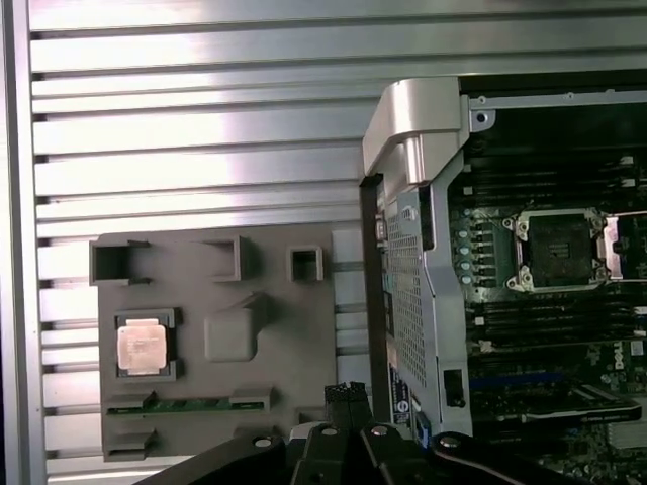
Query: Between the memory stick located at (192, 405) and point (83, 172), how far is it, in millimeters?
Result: 242 millimeters
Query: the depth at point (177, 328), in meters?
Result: 0.371 meters
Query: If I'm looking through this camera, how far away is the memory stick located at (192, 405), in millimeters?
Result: 355 millimeters
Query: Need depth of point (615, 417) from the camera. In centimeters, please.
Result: 29.7 centimeters
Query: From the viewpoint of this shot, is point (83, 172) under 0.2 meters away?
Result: No
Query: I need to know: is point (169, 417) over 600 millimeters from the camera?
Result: No
